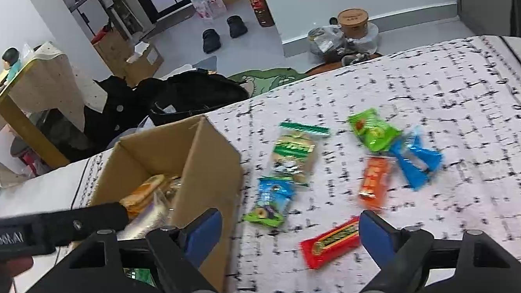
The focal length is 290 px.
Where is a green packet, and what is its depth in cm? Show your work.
Pixel: (375, 134)
Edges: (362, 141), (380, 118)
Size in the image = √((380 − 362)² + (141 − 118)²) = 29 px
Physical size ≈ 3.1 cm
Depth = focal length × physical size ÷ size in the image = 290 × 3.1 ÷ 29 = 31.0 cm
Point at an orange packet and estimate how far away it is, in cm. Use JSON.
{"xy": [373, 190], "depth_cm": 25.9}
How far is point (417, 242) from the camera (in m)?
0.082
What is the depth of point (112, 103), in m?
1.286
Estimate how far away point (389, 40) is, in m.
1.246
